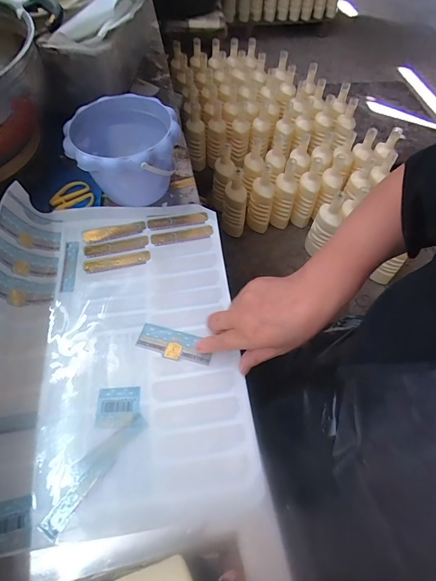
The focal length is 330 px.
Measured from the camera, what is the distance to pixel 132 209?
1.702ft

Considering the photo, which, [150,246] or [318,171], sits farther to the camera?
[318,171]

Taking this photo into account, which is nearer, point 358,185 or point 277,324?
point 277,324

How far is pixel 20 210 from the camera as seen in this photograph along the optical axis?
1.498 ft

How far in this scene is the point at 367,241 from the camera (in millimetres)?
334

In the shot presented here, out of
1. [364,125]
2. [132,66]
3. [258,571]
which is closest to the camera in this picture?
[258,571]

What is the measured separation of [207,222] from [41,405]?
0.329 m

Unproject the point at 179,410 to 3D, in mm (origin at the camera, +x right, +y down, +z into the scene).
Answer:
(-43, 136, 375)

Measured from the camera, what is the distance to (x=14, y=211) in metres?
0.443

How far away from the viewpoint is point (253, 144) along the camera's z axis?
1.139m

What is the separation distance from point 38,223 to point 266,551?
1.616 feet

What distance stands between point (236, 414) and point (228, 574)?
13.6 centimetres

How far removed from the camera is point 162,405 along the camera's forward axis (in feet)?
1.236

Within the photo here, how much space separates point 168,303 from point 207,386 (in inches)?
4.84

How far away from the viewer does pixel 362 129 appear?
1746mm

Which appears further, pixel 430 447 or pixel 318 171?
pixel 318 171

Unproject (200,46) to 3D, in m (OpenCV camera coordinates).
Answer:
(-0.079, -1.086, 1.428)

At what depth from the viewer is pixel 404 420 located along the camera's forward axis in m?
0.211

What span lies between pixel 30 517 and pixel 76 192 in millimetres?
431

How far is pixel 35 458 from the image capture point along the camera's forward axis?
0.358 metres

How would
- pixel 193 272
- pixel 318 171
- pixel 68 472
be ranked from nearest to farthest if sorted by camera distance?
pixel 68 472, pixel 193 272, pixel 318 171

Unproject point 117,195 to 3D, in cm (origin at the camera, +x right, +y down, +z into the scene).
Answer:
(-15.7, -14.8, 50.8)

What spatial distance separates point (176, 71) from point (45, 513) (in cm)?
173.6
